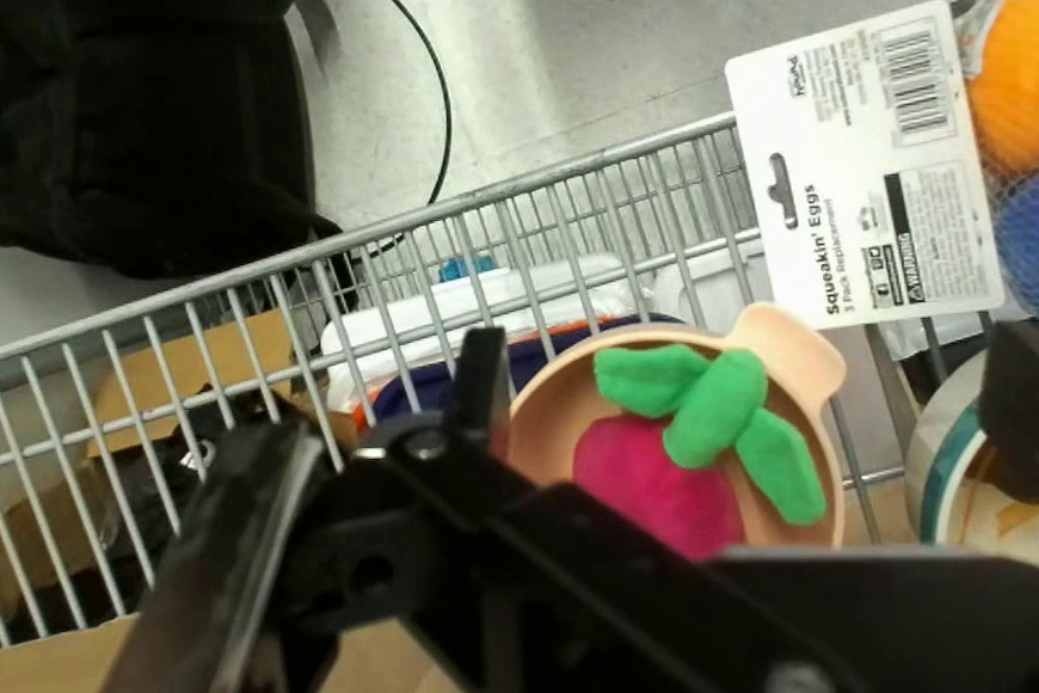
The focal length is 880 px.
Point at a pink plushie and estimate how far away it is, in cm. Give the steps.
Location: (676, 501)
Opposite edges: (586, 430), (743, 535)
Size in the image = sqrt((743 - 586)^2 + (535 - 430)^2) = 189 px
Actual size: about 6.4 cm
Depth = focal length * actual size / size in the image = 880 * 6.4 / 189 = 29.8 cm
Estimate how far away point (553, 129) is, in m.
1.03
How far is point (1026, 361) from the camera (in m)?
0.15
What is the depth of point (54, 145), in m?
0.69
